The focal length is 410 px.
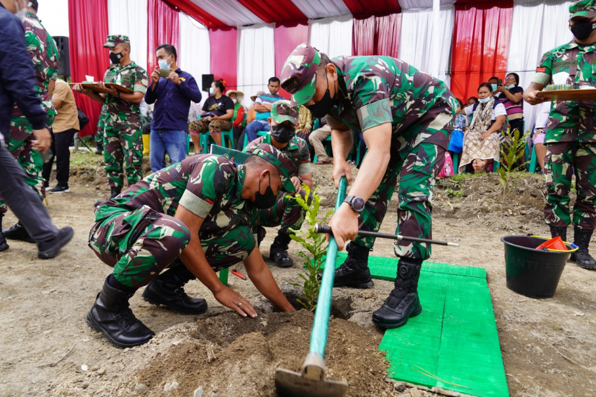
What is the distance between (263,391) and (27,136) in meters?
3.11

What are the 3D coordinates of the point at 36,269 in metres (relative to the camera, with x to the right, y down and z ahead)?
(-1.99, 0.54, 3.13)

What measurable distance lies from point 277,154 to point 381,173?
2.19 ft

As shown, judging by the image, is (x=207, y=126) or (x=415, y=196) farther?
(x=207, y=126)

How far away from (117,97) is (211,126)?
139 inches

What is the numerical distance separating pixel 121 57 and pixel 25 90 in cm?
299

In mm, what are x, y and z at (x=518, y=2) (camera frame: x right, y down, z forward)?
(4611, -4111, 8561)

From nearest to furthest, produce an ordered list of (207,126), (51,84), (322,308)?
(322,308) → (51,84) → (207,126)

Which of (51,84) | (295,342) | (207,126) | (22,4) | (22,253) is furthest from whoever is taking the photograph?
(207,126)

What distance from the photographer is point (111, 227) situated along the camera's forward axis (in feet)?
7.19

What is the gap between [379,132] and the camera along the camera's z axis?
1.91 m

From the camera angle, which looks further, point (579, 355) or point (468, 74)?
point (468, 74)

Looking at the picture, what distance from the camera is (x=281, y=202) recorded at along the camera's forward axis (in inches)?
131

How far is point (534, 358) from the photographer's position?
2.08 metres

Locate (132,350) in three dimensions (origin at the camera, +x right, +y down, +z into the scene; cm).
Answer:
(-81, 75, 202)

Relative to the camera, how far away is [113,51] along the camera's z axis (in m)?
5.17

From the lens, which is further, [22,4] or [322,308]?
[22,4]

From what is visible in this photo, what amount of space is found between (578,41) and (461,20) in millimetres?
6065

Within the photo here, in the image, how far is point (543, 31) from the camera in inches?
327

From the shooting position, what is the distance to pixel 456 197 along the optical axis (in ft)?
20.6

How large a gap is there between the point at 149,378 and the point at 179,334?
1.05ft

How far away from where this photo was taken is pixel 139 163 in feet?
17.8

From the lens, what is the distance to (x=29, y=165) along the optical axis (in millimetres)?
3632
